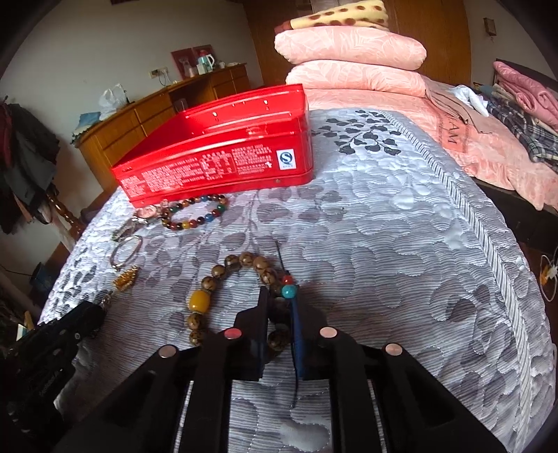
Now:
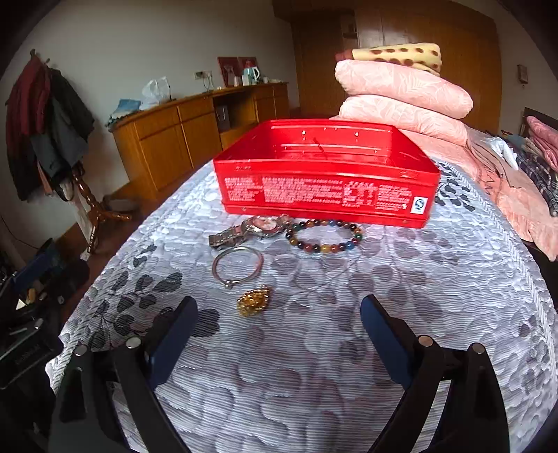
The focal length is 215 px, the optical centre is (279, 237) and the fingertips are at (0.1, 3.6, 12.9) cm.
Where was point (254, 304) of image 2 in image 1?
[122, 282]
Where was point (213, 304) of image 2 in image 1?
[107, 285]
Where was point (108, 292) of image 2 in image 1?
[59, 290]
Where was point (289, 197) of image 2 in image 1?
[165, 183]
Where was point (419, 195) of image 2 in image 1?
[281, 148]
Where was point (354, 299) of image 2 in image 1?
[195, 271]
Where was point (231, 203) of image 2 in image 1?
[133, 199]
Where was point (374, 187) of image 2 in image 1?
[227, 154]
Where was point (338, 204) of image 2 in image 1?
[204, 179]
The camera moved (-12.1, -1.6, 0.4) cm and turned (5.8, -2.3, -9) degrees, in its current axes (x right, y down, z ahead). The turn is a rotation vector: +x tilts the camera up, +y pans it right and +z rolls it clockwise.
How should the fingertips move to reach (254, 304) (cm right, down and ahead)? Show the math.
In image 1: (122, 282)
Lens distortion: too large to triangulate
Estimated depth ≈ 15.1 cm
Right of the camera ≈ -1.8 cm
Down from the camera ≈ 4.9 cm
Offset = (right, down, depth) - fingertips = (-1.8, 4.9, 15.1) - (0.1, 3.6, 12.9) = (-1.9, 1.3, 2.2) cm
Is that point where the fingertips would close? no
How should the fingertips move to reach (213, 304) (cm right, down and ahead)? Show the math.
In image 1: (107, 285)
Lens distortion: too large to triangulate
Estimated depth ≈ 15.9 cm
Right of the camera ≈ -5.2 cm
Down from the camera ≈ 5.3 cm
Offset = (right, down, depth) - fingertips = (-5.2, 5.3, 15.9) - (0.1, 3.6, 12.9) = (-5.3, 1.7, 3.0) cm
Is that point where the fingertips would close? no
